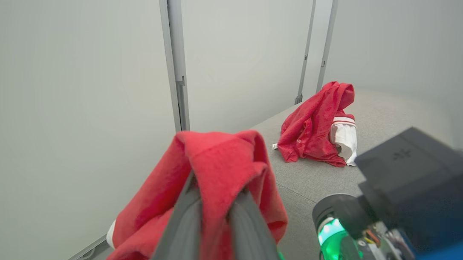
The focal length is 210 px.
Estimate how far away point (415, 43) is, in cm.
99.1
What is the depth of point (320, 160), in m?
0.474
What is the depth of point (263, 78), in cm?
111.4
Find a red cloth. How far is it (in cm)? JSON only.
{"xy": [304, 141], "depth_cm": 47.5}
